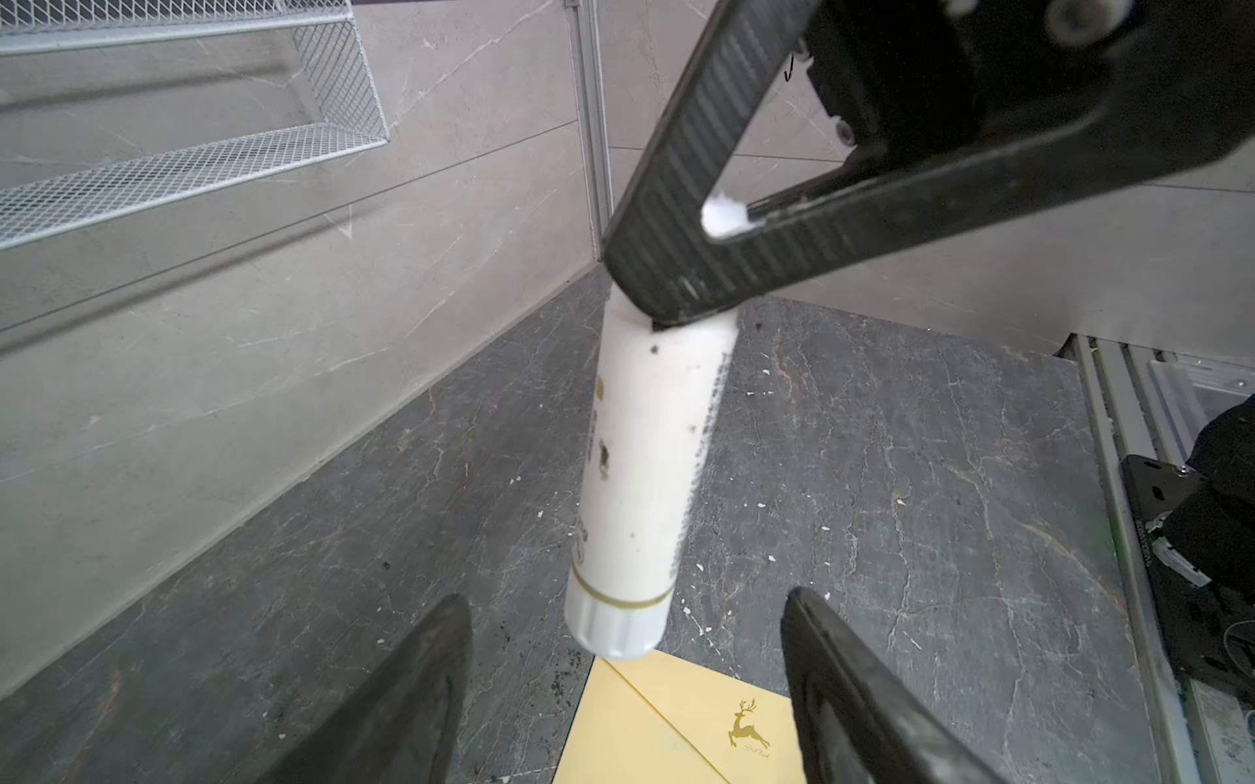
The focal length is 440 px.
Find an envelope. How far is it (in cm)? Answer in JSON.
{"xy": [677, 722], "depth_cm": 29.3}
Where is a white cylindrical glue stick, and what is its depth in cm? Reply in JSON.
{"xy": [659, 371], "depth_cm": 7.5}
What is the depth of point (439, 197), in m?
0.578
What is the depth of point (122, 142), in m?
0.342
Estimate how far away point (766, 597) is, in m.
0.351
